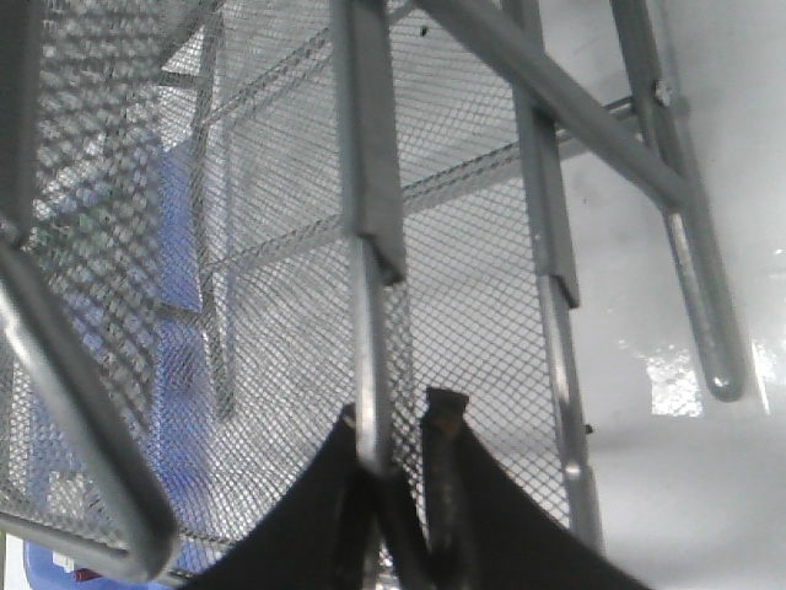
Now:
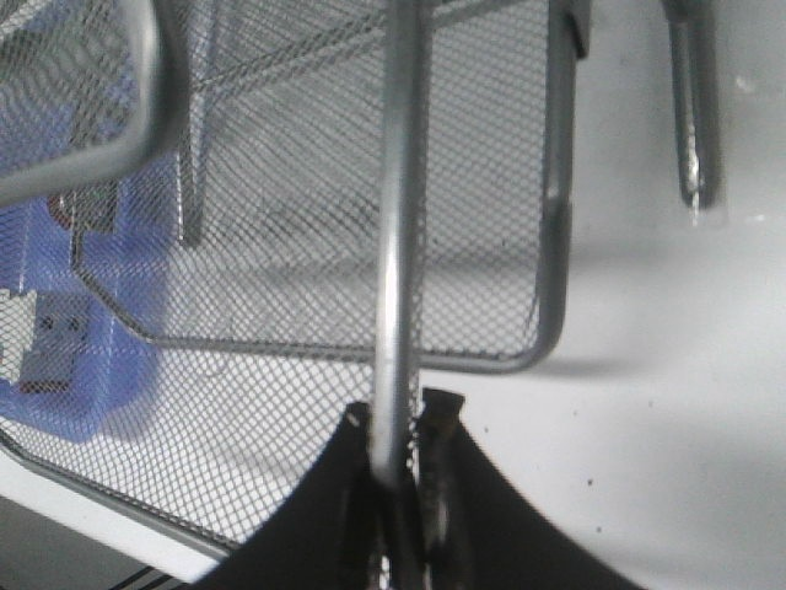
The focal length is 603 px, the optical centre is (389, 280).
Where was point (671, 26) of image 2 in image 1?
[663, 213]
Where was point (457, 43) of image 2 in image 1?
[454, 221]
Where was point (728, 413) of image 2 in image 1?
out of view
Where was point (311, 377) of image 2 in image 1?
hidden
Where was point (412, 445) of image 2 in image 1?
moved
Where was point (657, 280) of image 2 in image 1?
[699, 474]
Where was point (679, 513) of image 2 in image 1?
out of view
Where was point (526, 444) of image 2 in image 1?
out of view
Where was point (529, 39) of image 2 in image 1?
[524, 219]
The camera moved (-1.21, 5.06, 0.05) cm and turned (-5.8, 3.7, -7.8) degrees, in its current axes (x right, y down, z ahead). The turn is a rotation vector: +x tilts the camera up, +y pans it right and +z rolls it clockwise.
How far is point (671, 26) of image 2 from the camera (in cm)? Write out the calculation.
In image 1: (663, 213)
Lens distortion: small
Corrected for the turn = (663, 213) rotated by (5.8, -3.7, 7.8) degrees = (631, 188)
Shift in y = 188 - 26 = 162 px
Pixels from centre = 188 - 280 = -92 px
Depth = (focal length * move down - pixels from centre * move ahead) / shift = (603 * 5.06 - (-92) * 0.05) / 162 = (3051.18 - (-4.6)) / 162 = 3055.78 / 162 = 18.9 cm
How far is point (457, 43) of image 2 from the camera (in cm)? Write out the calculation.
In image 1: (454, 221)
Lens distortion: small
Corrected for the turn = (454, 221) rotated by (5.8, -3.7, 7.8) degrees = (427, 166)
Shift in y = 166 - 43 = 123 px
Pixels from centre = 166 - 280 = -114 px
Depth = (focal length * move down - pixels from centre * move ahead) / shift = (603 * 5.06 - (-114) * 0.05) / 123 = (3051.18 - (-5.7)) / 123 = 3056.88 / 123 = 24.9 cm
